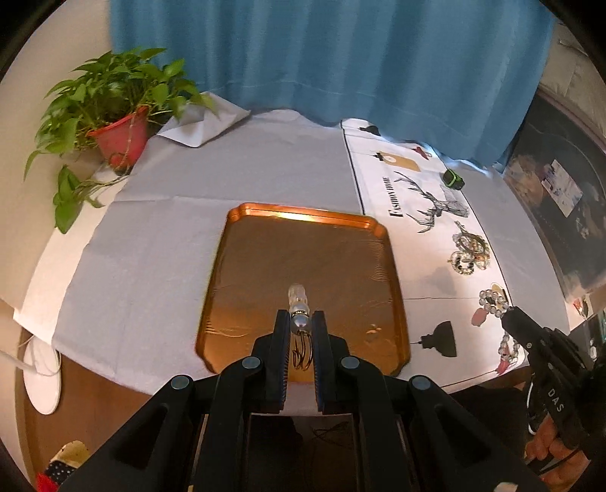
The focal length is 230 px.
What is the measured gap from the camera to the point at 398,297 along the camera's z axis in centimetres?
29.7

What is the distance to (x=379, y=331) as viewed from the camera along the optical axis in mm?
279

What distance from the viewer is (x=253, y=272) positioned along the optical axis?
0.310 metres

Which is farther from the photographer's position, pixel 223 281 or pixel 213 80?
pixel 213 80

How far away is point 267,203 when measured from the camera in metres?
0.389

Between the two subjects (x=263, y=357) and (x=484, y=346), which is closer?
(x=263, y=357)

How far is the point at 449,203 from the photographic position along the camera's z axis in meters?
0.463

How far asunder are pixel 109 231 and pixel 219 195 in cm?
22.8

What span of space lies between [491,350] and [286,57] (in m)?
0.787

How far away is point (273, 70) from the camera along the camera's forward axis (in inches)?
18.35

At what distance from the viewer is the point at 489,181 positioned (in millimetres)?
596

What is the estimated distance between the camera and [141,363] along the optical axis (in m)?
0.218

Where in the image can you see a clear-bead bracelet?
(299, 302)

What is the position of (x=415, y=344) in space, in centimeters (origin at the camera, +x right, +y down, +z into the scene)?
(15.3, 11.7, 27.1)

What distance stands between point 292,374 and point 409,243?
0.927 feet

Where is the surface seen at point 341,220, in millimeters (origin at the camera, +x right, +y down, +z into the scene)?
(65, -60, 375)

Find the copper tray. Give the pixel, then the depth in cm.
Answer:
(303,265), 32.5 cm

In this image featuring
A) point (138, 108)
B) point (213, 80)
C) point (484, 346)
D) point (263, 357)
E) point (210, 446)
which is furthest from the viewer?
point (213, 80)

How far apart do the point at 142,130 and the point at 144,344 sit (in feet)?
1.434
